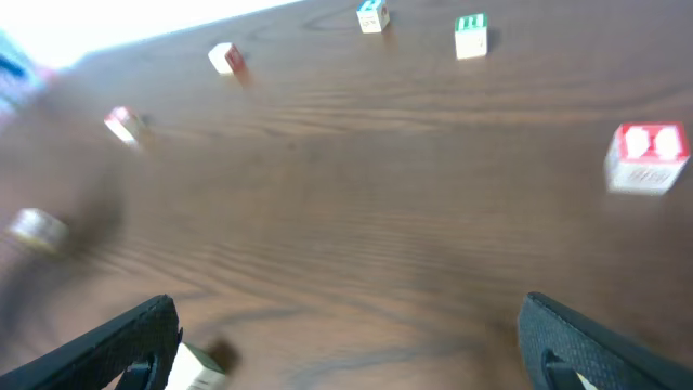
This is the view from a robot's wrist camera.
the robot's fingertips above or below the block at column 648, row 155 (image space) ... Below.
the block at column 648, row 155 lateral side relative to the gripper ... Right.
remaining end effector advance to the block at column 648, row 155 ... 12 cm.
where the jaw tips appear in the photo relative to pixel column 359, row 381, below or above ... Above.
